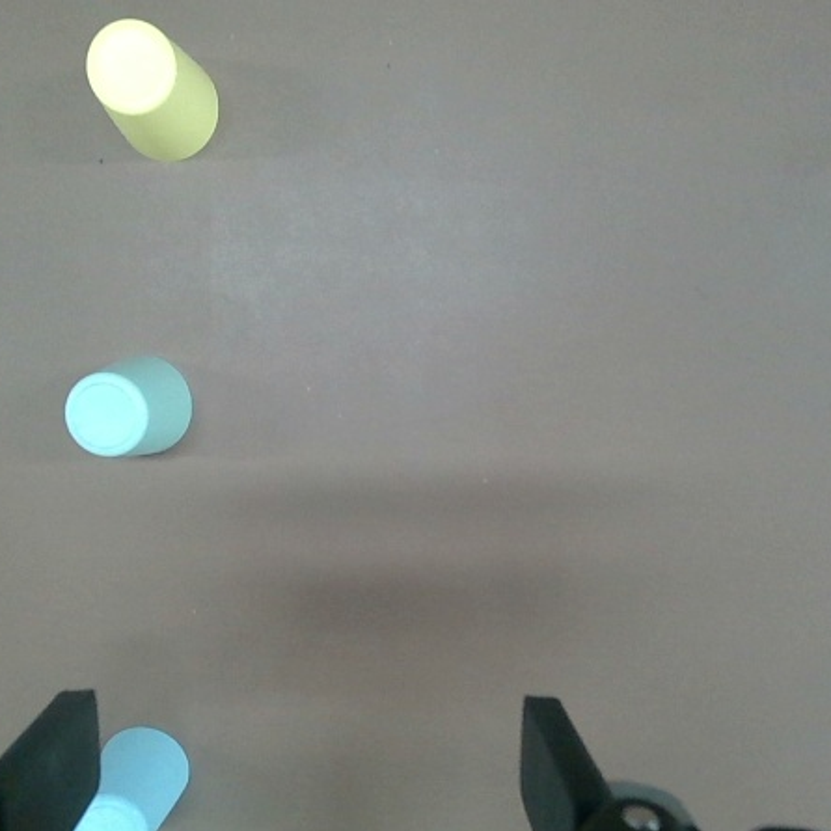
Q: In the gripper's frame of reference, is the yellow cup at (155,92) up or down from the jaws' axis, and how much? Give it in centimetres. Count up as positive.
A: 24.9
Q: How far is the light blue cup at (129,408) from the end effector fingertips? Give it in centimetres.
A: 35.6
Q: How much does the wrist need to advance for the fingertips to be even with the yellow cup at (155,92)? Give it in centimetres.
A: 31.8
Q: Figure out whether the yellow cup at (155,92) lies left or right of the hand.
A: left
